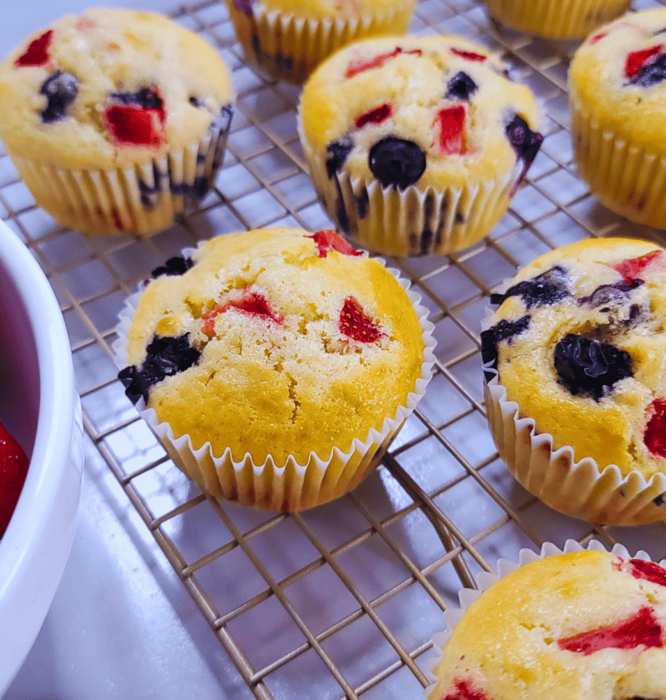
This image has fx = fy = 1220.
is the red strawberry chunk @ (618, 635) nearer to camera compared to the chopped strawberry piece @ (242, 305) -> yes
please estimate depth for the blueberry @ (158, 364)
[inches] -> 10.7in
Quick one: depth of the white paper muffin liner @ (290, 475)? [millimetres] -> 264mm
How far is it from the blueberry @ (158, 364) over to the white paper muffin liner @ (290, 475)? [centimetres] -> 3.9cm
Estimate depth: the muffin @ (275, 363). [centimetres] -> 26.5cm
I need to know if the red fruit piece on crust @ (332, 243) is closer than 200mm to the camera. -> no
